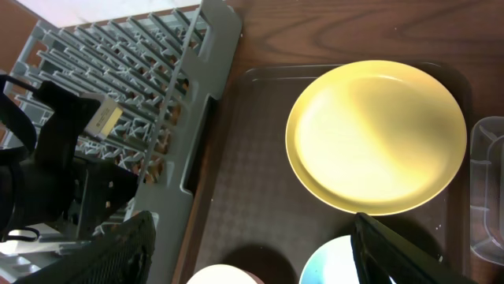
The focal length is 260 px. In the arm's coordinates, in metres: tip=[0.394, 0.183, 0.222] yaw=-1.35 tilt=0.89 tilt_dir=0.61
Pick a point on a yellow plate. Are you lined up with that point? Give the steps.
Yellow plate: at (376, 135)
Where the gripper would land if lowered vertically: (330, 239)
Error right in the picture ≈ 0.061 m
Error up in the picture ≈ 0.115 m
Picture right, in the arm's axes = (cos(yaw), sin(yaw)) = (cos(-1.35), sin(-1.35)) = (0.219, -0.976)
Picture up, in the arm's axes = (-sin(yaw), cos(yaw)) = (0.976, 0.219)
Move = error right × picture right + error up × picture up = 0.061 × (0.219, -0.976) + 0.115 × (0.976, 0.219) = (0.126, -0.034) m
Target = tip + move = (0.394, 0.183) + (0.126, -0.034) = (0.520, 0.149) m
Distance to move = √(0.126² + (-0.034)²) = 0.131 m
Lined up (within 0.02 m)? 0.131 ≥ 0.02, so no
